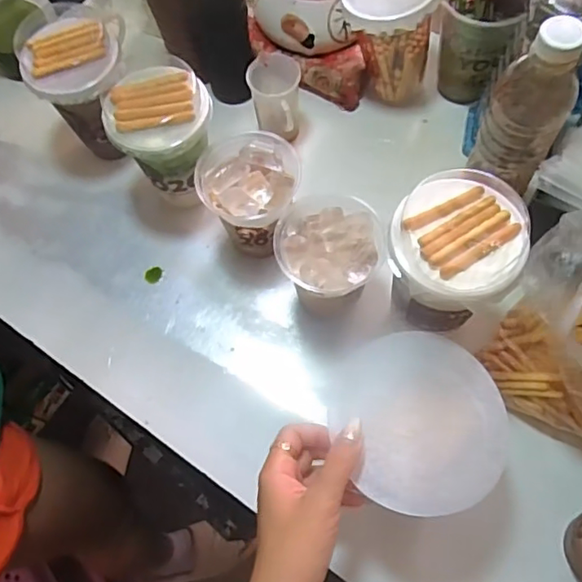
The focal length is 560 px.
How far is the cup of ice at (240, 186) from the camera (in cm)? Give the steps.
Opposite edges: (255, 130), (255, 256)
Physical size ≈ 11.9 cm
Apparent size = 256 − 130 = 126 px
Depth = focal length × physical size ÷ apparent size = 560 × 11.9 ÷ 126 = 52.9 cm
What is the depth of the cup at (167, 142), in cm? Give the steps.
Opposite edges: (175, 66), (175, 205)
Physical size ≈ 13.5 cm
Apparent size = 205 − 66 = 139 px
Depth = focal length × physical size ÷ apparent size = 560 × 13.5 ÷ 139 = 54.4 cm
